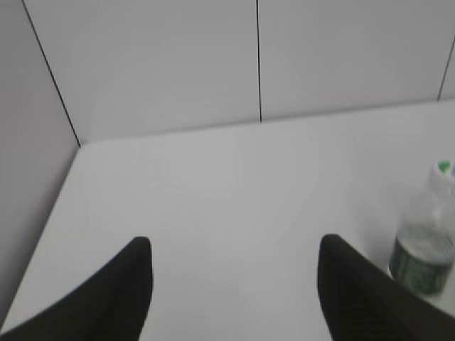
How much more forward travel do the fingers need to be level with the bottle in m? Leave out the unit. 0.199
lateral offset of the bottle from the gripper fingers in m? 0.192 to the right
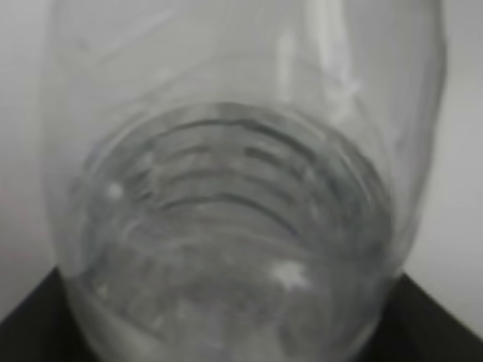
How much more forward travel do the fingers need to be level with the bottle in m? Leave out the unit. 0.148
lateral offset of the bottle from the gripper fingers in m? 0.010 to the right
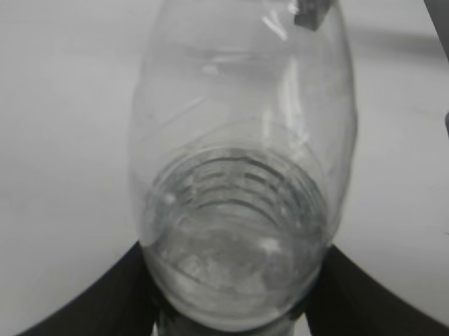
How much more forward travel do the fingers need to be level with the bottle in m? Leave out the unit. 0.207
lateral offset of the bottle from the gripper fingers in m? 0.049 to the right
